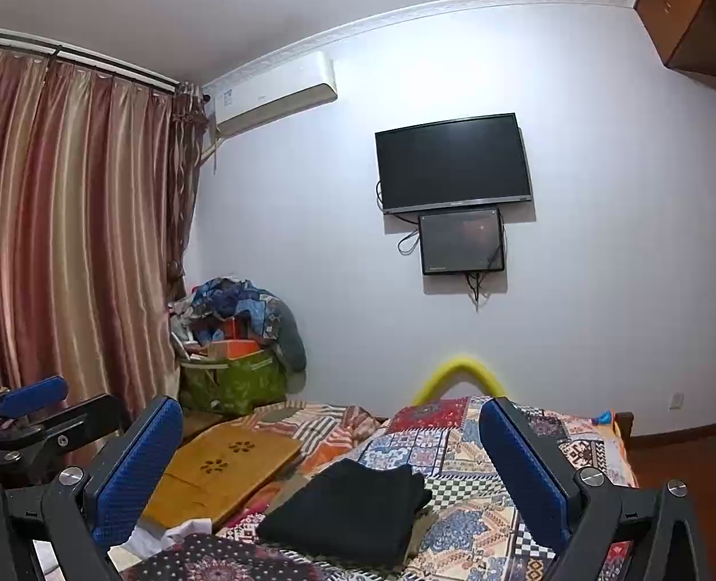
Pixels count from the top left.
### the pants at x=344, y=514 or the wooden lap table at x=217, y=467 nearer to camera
That's the pants.

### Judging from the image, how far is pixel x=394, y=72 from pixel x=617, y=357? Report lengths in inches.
Roughly 74.3 in.

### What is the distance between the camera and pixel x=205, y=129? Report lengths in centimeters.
I'd estimate 219.4 cm.

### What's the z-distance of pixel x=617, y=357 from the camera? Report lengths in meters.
It's roughly 1.389 m from the lens.

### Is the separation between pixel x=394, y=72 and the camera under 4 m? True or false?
True

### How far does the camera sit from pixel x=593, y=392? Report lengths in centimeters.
The depth is 144.2 cm.

